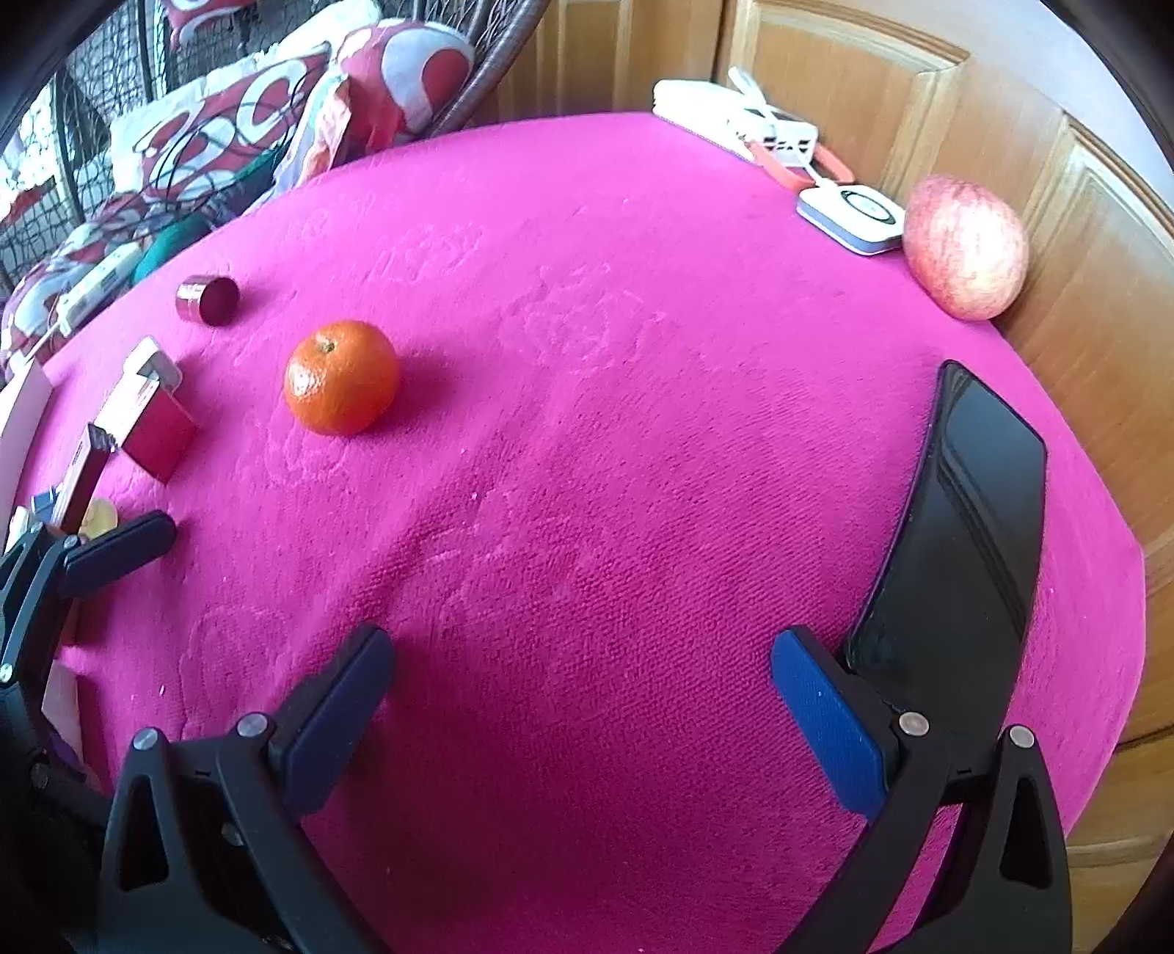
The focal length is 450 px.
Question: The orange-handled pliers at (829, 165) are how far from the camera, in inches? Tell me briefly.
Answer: Roughly 9.7 in.

